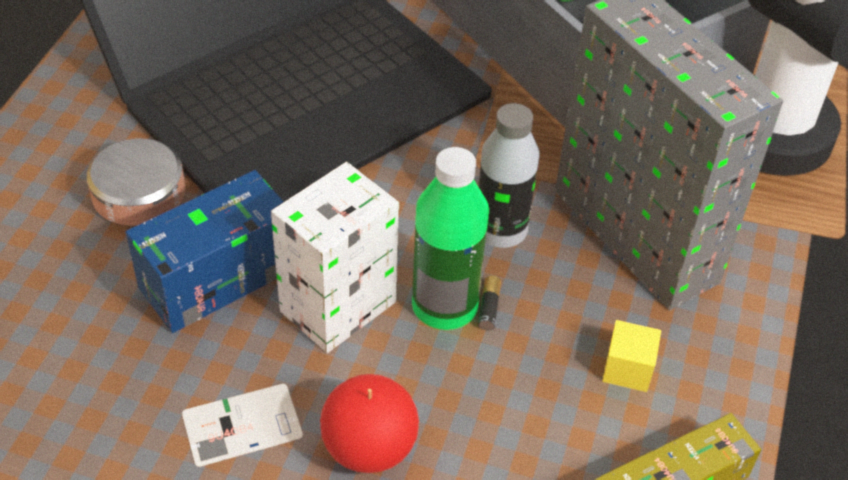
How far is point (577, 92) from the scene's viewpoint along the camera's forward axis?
3.424 feet

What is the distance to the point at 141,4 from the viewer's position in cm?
118.1

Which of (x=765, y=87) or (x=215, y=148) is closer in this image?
(x=765, y=87)

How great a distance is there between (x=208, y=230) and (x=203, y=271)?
0.113ft

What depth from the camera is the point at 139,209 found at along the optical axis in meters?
1.08

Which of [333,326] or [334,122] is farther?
[334,122]

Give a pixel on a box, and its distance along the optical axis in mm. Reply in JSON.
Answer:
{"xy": [336, 255], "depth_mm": 935}

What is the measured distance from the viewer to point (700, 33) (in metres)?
0.96

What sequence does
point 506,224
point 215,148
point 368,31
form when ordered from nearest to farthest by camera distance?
point 506,224 → point 215,148 → point 368,31

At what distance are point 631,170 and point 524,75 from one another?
247mm

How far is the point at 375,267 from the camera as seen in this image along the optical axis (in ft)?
3.25

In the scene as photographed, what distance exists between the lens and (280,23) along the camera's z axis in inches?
49.95

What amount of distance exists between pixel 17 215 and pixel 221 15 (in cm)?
29.1

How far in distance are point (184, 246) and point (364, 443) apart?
0.23m

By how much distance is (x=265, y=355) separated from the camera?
101.3 cm

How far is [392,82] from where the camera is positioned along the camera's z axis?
122.4cm

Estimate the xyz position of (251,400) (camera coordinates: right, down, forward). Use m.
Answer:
(-0.139, 0.130, 0.982)

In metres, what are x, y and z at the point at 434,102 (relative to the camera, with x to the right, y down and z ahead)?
(0.010, -0.136, 1.206)

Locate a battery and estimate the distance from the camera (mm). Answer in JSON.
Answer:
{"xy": [489, 303], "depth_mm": 1039}
